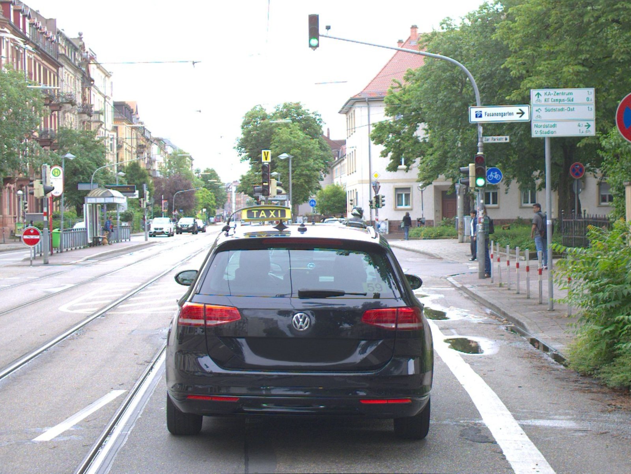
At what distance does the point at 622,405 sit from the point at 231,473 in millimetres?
4745

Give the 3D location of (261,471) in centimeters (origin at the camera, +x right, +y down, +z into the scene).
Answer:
(-32, 139, 810)

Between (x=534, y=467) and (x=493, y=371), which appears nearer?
(x=534, y=467)

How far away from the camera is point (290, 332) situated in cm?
809

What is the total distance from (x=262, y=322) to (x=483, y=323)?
12819 mm

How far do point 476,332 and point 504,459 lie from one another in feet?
33.4

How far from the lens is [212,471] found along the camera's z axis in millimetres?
8020

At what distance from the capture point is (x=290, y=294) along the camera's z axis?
320 inches

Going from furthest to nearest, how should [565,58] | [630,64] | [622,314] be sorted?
[565,58] → [630,64] → [622,314]

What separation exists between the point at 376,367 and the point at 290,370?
1.69 ft

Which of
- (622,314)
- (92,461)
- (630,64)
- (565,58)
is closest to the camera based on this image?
(92,461)

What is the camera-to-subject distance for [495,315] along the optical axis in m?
22.3

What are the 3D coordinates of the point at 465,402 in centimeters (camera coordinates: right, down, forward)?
(127, 139, 1143)

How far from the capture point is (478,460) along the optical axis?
8685mm

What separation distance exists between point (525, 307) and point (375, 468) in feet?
48.3

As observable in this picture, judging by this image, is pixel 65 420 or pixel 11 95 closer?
pixel 65 420

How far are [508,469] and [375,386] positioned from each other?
3.56 feet

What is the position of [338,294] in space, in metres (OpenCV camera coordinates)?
(0.14, 0.34, 8.08)

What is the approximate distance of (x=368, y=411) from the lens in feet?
25.7

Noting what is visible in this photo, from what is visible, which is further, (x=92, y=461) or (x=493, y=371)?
(x=493, y=371)

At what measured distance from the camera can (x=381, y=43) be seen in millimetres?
33269

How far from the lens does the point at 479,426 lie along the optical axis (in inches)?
400

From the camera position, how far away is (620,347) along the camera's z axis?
43.6ft
